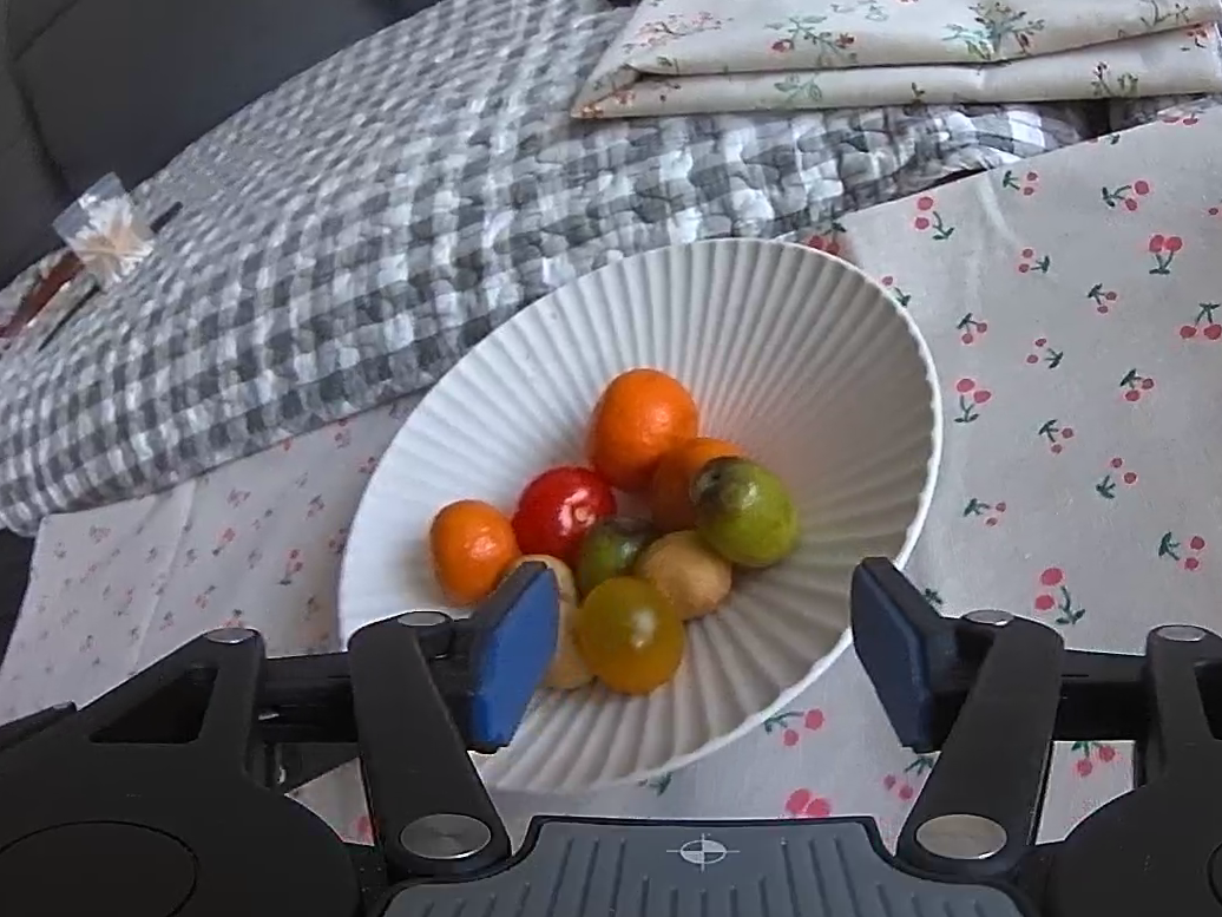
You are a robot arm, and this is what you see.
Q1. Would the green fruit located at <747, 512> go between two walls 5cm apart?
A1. Yes.

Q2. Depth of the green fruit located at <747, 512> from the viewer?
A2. 23.9cm.

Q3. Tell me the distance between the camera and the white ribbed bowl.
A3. 29.9cm.

